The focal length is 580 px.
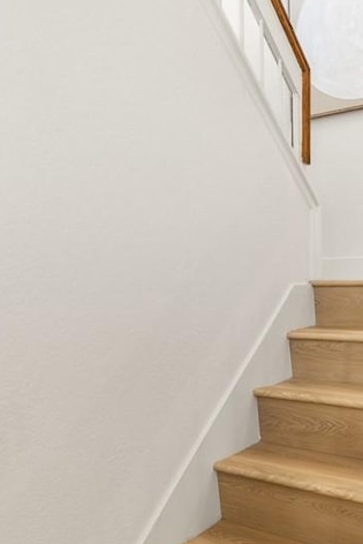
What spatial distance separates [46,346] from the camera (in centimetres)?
142

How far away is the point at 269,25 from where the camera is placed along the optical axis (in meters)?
2.55

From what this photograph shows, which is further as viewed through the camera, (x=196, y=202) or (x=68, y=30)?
(x=196, y=202)

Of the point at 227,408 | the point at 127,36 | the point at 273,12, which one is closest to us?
the point at 127,36

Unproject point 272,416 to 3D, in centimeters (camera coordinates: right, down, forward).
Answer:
(33, 51, 208)

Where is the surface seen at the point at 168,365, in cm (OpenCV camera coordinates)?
(-4, 28, 178)

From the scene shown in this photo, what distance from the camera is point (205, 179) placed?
6.52 ft

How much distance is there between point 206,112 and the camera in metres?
2.00

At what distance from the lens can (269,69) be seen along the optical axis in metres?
2.96

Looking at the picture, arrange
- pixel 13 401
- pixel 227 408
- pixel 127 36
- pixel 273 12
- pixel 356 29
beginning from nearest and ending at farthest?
pixel 13 401 → pixel 127 36 → pixel 227 408 → pixel 273 12 → pixel 356 29

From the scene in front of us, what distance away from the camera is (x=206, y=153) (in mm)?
1996

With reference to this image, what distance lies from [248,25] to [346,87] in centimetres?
65

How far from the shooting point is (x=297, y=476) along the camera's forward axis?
173cm

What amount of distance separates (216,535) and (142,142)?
4.00 ft

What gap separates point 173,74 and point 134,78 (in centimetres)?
19

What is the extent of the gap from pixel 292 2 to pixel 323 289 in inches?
74.3

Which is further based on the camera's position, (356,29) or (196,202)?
(356,29)

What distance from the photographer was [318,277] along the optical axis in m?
2.68

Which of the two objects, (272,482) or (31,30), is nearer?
(31,30)

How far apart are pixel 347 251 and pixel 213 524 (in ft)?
6.14

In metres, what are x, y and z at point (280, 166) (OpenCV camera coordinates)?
(0.42, -0.45, 2.45)

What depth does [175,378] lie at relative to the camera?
1.80 metres

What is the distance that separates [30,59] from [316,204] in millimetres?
1665
